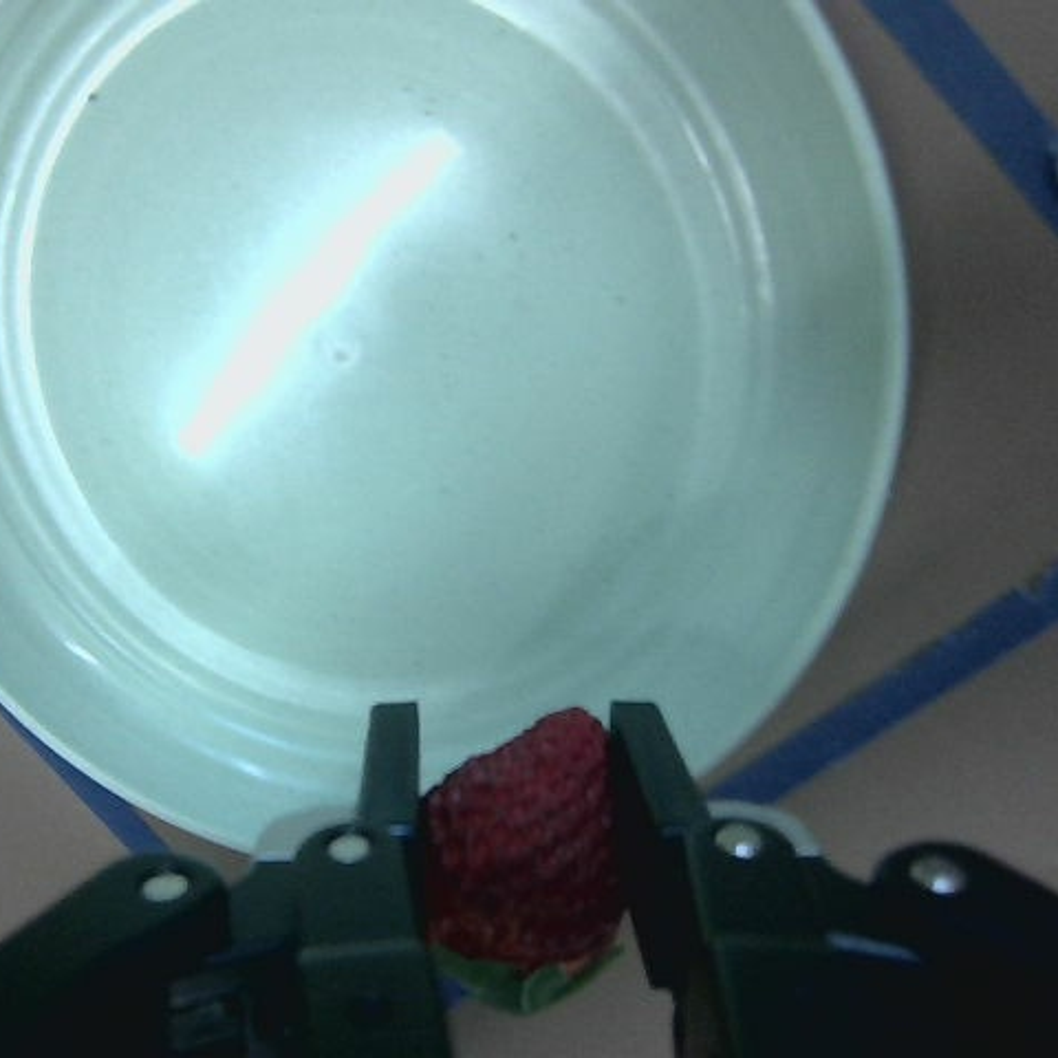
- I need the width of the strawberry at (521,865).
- roughly 2.0 cm
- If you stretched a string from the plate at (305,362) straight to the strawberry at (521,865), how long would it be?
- roughly 11.9 cm
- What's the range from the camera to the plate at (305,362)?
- roughly 20.1 cm
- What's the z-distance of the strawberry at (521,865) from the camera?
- roughly 11.0 cm
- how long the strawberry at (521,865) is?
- roughly 3.3 cm
